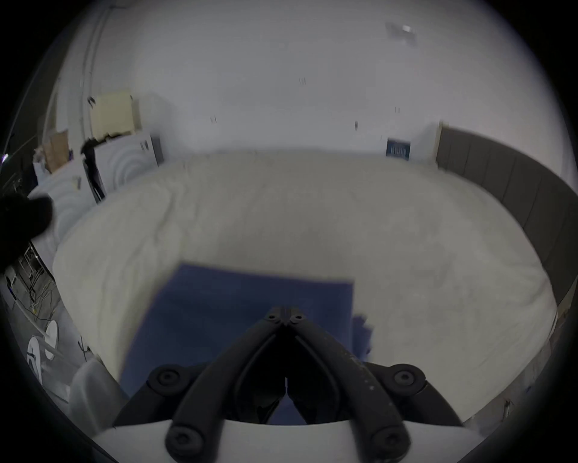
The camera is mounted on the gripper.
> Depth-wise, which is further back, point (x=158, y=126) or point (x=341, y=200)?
point (x=158, y=126)
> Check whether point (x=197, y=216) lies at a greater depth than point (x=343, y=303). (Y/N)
Y
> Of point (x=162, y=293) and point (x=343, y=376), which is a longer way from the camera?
point (x=162, y=293)
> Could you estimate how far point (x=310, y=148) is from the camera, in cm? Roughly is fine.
102cm
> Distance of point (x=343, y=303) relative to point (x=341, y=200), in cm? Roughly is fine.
25cm
